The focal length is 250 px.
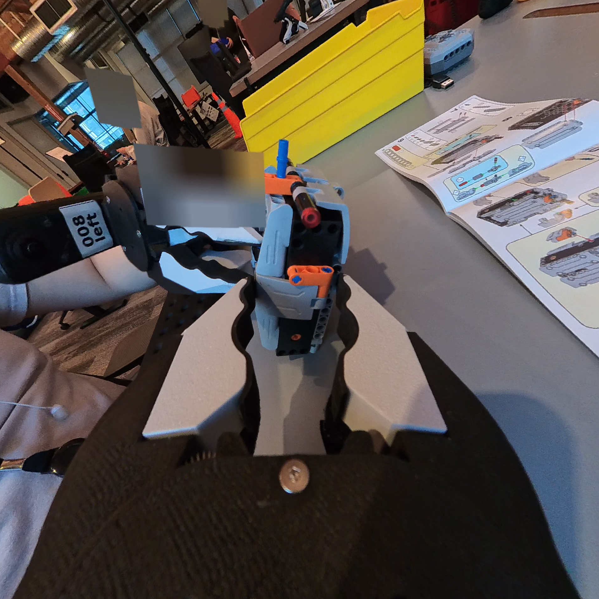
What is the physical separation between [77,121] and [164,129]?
1358 mm

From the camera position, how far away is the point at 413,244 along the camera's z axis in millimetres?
211

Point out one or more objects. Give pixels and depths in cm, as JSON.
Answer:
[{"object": "half-built robot model", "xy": [301, 259], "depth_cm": 12.9}, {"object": "grey table", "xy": [454, 324], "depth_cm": 15.5}]

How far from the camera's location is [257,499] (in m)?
0.047

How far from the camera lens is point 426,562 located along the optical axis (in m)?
0.040

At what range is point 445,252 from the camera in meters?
0.191

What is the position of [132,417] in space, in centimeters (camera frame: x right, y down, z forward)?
(-4.3, 3.0, 6.5)

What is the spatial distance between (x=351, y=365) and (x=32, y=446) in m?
0.319

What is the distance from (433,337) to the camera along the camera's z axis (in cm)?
15.7

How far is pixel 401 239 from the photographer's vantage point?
0.724 ft

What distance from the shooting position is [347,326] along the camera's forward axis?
0.335ft

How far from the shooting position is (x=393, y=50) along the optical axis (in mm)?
344

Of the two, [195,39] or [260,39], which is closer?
[260,39]

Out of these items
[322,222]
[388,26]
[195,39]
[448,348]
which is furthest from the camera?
[195,39]

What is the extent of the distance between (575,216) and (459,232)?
0.061 m

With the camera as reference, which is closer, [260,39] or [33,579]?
[33,579]

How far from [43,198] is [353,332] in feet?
10.365

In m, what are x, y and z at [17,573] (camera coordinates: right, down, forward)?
(-0.214, 0.209, 0.192)
